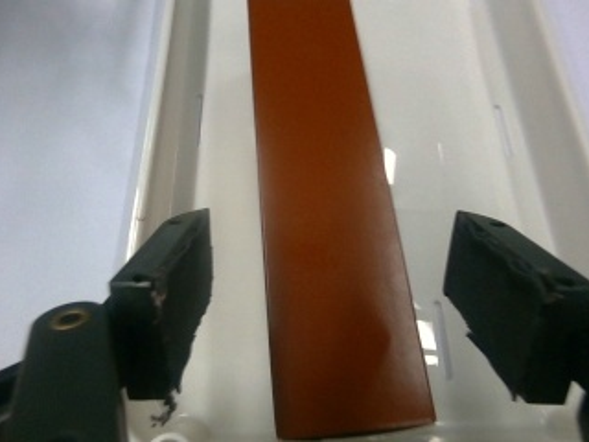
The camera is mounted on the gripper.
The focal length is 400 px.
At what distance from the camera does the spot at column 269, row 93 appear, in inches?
6.4 in.
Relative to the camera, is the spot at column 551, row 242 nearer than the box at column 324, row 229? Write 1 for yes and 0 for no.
0
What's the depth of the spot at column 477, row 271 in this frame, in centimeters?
8.7 cm.
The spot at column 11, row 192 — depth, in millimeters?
197 mm.
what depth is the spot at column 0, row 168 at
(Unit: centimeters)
20.1 cm.
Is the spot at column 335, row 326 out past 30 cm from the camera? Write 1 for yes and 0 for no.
0
